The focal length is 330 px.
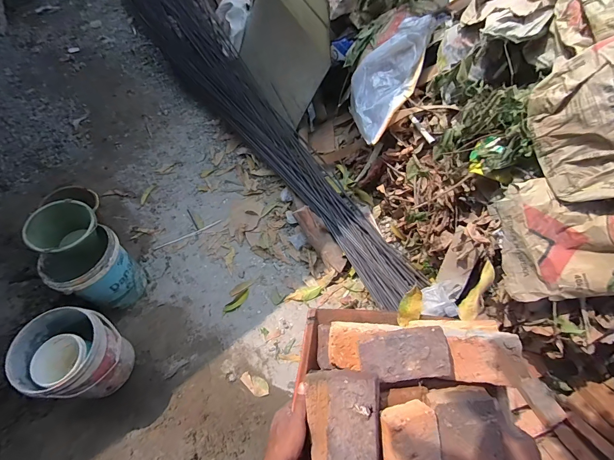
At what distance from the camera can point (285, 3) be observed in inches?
83.32

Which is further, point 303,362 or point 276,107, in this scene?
point 276,107

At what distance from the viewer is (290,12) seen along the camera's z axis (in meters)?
2.102

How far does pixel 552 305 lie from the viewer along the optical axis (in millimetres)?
1099

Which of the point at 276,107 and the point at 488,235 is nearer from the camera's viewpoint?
the point at 488,235

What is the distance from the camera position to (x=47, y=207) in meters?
1.344

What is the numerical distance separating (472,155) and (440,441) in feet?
3.403

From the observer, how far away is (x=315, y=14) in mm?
1743

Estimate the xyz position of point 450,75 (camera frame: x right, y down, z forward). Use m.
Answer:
(0.531, -0.577, 1.219)

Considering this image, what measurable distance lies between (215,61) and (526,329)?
2605 millimetres

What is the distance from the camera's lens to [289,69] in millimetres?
2120

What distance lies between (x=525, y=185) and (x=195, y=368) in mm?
1535

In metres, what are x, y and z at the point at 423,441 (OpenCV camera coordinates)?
(0.179, 0.327, 0.506)

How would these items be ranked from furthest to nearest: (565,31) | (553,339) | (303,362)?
(553,339)
(565,31)
(303,362)

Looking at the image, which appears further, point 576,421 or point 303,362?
point 576,421

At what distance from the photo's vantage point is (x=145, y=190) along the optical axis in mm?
2111

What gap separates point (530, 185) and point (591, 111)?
9.30 inches

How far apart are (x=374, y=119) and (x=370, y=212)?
457 millimetres

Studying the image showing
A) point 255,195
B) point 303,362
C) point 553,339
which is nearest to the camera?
point 303,362

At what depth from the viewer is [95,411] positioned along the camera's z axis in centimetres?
148.2

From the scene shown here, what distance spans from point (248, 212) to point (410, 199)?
908 mm

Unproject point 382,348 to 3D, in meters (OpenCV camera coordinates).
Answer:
(0.129, 0.202, 0.557)

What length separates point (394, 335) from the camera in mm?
560
